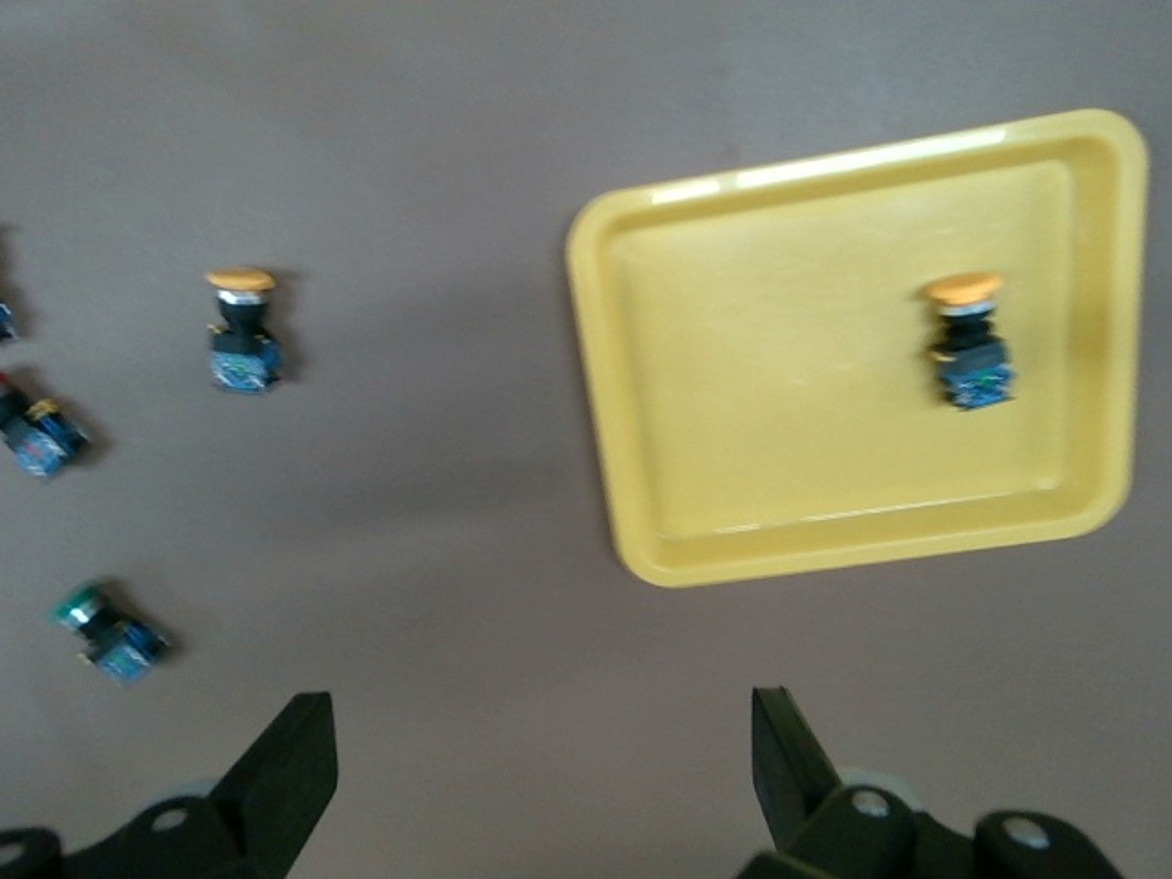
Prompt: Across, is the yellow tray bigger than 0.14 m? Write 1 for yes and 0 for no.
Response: 1

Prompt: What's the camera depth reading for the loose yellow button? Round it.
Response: Around 0.46 m

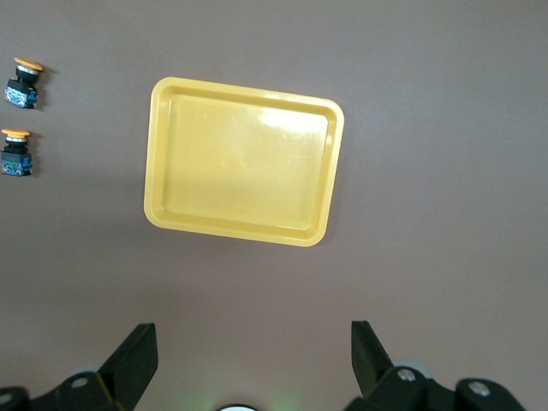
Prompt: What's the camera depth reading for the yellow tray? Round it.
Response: Around 0.61 m

